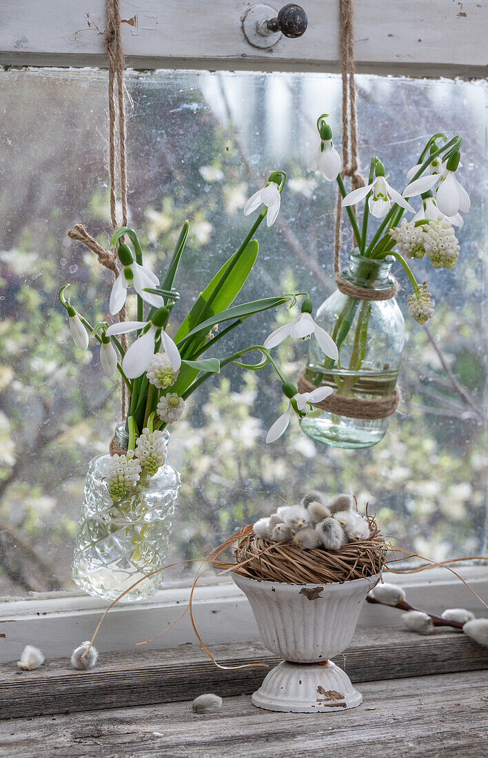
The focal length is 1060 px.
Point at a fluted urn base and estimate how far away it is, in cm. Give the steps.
Location: (307, 689)
Edges: (253, 692), (359, 692)
Span in the image = 359 - 253 = 106 px
True span: about 5.5 cm
Depth = focal length * true span / span in the image = 1060 * 5.5 / 106 = 55.0 cm
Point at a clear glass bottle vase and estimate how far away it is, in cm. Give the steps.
Location: (357, 355)
Edges: (342, 447), (373, 259)
Span in the image = sqrt((373 - 342)^2 + (447 - 259)^2) = 191 px
True span: about 11.0 cm
Depth = focal length * true span / span in the image = 1060 * 11.0 / 191 = 61.0 cm
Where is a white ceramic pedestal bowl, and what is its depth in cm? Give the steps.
Location: (307, 642)
Edges: (304, 584), (308, 712)
Span in the image = sqrt((308 - 304)^2 + (712 - 584)^2) = 128 px
True span: about 6.6 cm
Depth = focal length * true span / span in the image = 1060 * 6.6 / 128 = 54.7 cm
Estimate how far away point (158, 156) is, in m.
0.65
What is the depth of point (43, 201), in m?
0.63
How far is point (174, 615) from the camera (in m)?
0.64
